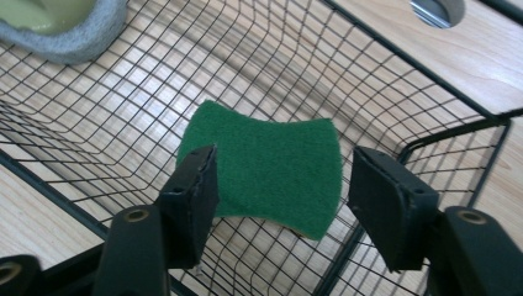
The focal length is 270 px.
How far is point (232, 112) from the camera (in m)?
0.17
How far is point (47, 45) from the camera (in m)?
0.17
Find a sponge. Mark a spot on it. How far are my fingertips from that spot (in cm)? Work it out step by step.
Where the fingertips would meet: at (282, 163), depth ≈ 11.2 cm
Sponge: at (278, 158), depth ≈ 16.3 cm
Forward = object depth - fingertip depth = 16.3 - 11.2 = 5.1 cm
Right of the fingertips ≈ 0.2 cm
Down from the fingertips ≈ 0.0 cm
Straight-line distance = √(forward² + right² + down²) = √(5.1² + 0.2² + 0.0²) = 5.1 cm
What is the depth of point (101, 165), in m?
0.18
